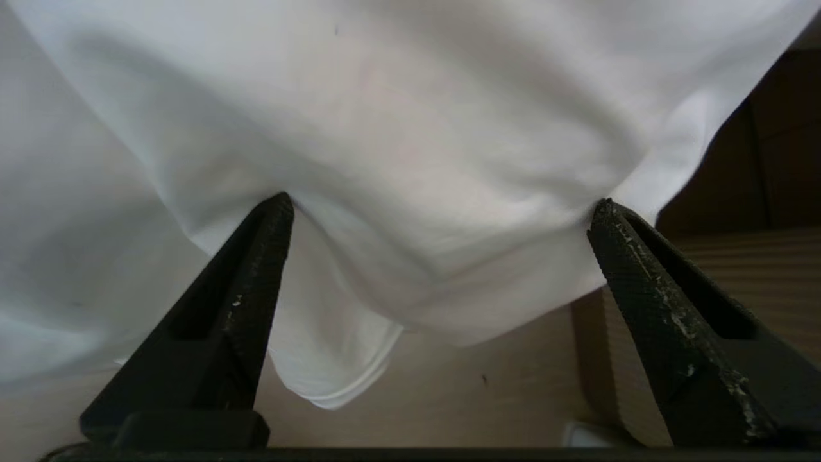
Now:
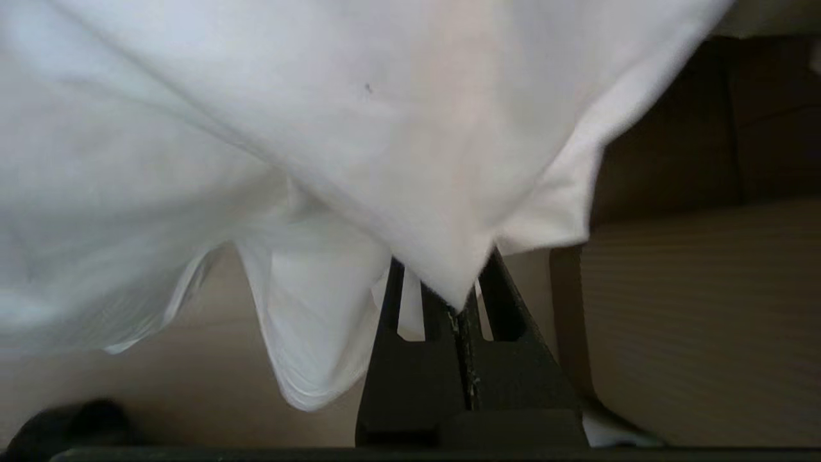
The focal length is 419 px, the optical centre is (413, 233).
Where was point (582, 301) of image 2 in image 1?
[606, 326]
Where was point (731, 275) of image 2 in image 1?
[774, 306]
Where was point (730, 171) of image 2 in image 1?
[757, 183]
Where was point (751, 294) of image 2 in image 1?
[799, 328]
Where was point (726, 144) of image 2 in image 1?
[751, 155]
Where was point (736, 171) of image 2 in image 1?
[762, 183]
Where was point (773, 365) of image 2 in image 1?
out of view
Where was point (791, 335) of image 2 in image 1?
out of view
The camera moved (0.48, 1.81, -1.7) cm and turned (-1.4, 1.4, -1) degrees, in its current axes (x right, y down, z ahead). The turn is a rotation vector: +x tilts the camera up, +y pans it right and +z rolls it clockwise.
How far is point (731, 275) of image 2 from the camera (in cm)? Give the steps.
Match in image 1: (774, 306)
Lens distortion: small
Without the rotation = (774, 306) rotated by (1.4, -1.4, 1) degrees = (754, 300)
Shift in y = 300 - 275 = 25 px
Pixels from centre = 300 - 233 = 67 px
Depth = (focal length × move down - pixels from centre × move ahead) / shift = (419 × 1.81 - 67 × (-1.7)) / 25 = (758.39 - (-113.9)) / 25 = 872.29 / 25 = 34.9 cm
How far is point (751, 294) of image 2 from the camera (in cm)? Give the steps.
Match in image 1: (799, 328)
Lens distortion: small
Without the rotation = (799, 328) rotated by (1.4, -1.4, 1) degrees = (777, 322)
Shift in y = 322 - 294 = 28 px
Pixels from centre = 322 - 233 = 89 px
Depth = (focal length × move down - pixels from centre × move ahead) / shift = (419 × 1.81 - 89 × (-1.7)) / 28 = (758.39 - (-151.3)) / 28 = 909.69 / 28 = 32.5 cm
